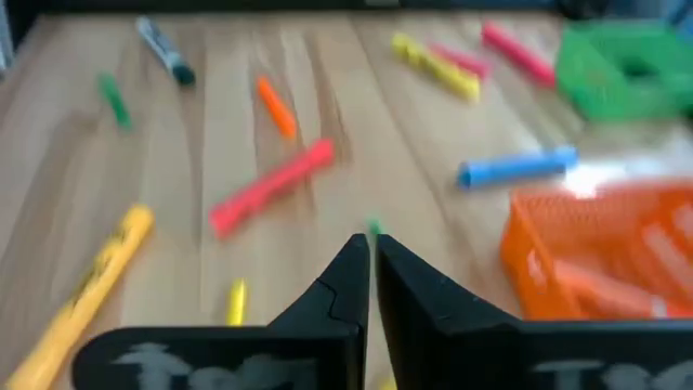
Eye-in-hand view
Shifting the gripper to the camera's right: is that moving closer to the light-blue marker at [523, 166]?

yes

To widen the gap between the orange marker at [279, 113] and the light-blue marker at [523, 166], which way in the picture should the orange marker at [279, 113] be slid, right or left?

left

